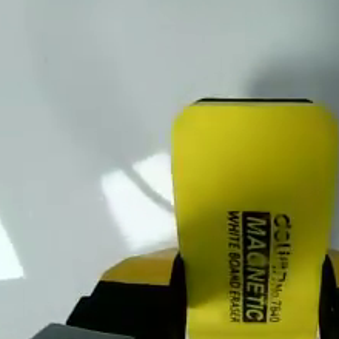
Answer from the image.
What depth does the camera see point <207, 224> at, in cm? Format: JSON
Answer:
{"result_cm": 9.5}
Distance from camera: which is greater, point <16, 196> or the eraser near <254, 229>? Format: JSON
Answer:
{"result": "point <16, 196>"}
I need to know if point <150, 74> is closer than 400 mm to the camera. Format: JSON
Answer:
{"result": true}
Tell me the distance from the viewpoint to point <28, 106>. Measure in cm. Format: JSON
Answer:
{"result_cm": 19.0}
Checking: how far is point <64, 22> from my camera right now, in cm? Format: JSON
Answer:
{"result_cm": 17.3}
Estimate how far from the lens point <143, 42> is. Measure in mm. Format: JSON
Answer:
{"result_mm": 161}
